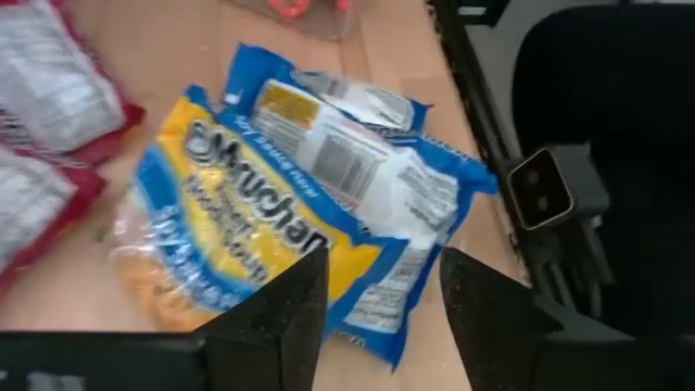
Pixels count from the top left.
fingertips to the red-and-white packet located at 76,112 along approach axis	12.4 cm.
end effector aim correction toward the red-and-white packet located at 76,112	Left by 18.1 cm, then up by 3.2 cm.
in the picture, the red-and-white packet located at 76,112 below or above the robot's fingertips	Above.
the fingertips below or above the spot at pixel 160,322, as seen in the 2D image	Above.
